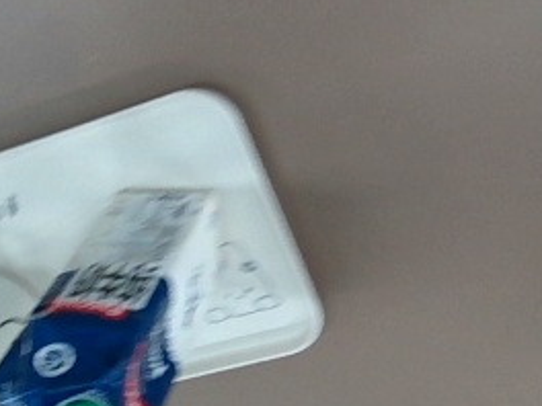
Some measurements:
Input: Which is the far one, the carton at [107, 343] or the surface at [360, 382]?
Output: The surface at [360, 382]
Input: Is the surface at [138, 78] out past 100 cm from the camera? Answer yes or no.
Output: No
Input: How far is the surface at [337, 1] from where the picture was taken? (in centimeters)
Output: About 49.3 cm
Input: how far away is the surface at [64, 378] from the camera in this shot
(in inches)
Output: About 16.3 in
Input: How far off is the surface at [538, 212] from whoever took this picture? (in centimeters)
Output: About 53.7 cm
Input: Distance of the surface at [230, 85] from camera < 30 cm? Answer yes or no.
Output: No
